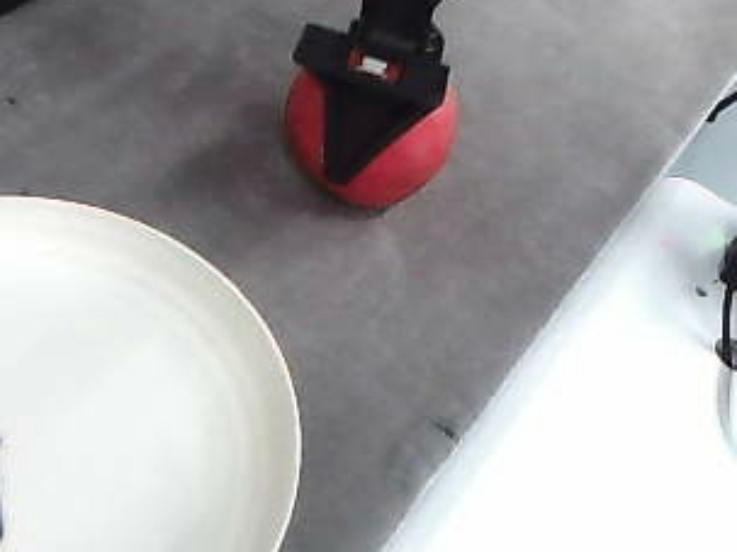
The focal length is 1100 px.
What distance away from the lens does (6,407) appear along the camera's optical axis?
41.7cm

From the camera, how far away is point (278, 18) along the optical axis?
23.92 inches

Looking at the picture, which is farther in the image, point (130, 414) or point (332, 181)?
point (332, 181)

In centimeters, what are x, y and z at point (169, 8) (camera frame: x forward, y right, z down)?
(58.6, -10.7, -14.4)

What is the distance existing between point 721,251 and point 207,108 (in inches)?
11.08

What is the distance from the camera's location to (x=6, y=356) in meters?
0.43

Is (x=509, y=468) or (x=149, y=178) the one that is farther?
(x=149, y=178)

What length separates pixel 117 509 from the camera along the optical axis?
405 mm

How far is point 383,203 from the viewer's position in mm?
520

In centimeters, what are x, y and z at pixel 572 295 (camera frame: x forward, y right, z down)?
(54.1, 10.0, 0.9)

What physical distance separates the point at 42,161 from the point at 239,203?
90 millimetres

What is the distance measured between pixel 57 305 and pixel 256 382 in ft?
0.28

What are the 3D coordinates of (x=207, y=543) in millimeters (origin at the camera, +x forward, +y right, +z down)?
(403, -57, 94)

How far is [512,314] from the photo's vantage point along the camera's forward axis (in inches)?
20.58

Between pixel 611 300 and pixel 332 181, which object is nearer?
pixel 332 181

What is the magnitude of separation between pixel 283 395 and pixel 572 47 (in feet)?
1.13

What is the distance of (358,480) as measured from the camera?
44.6cm

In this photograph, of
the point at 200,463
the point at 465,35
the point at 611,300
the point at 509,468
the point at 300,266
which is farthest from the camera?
the point at 465,35

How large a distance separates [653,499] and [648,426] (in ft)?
0.12

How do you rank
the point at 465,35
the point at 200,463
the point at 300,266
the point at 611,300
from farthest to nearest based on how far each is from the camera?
the point at 465,35
the point at 611,300
the point at 300,266
the point at 200,463

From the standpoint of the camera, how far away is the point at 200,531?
16.01 inches

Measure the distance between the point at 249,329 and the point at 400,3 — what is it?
144 mm

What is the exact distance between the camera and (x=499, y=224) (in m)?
0.56
